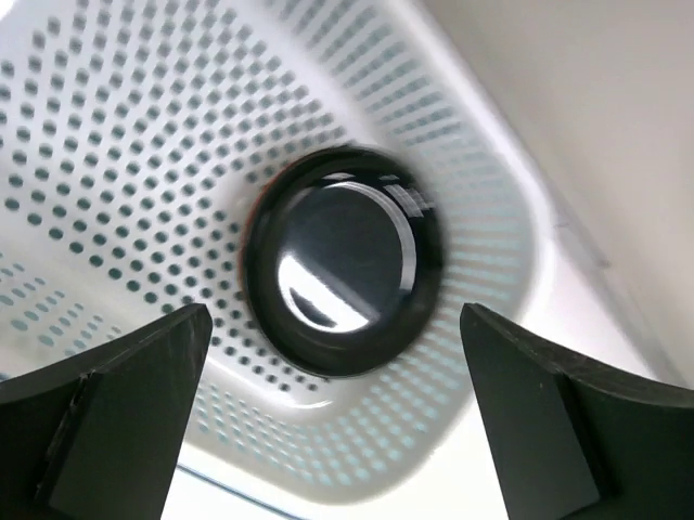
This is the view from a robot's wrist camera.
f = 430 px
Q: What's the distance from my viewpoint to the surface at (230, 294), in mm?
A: about 271 mm
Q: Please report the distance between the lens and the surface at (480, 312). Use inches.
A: about 5.2 in
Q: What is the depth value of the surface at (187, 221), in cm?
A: about 25.5 cm
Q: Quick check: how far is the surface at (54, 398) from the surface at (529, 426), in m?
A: about 0.096 m
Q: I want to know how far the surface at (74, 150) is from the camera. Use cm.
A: about 22.6 cm
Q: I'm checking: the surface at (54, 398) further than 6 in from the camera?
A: no
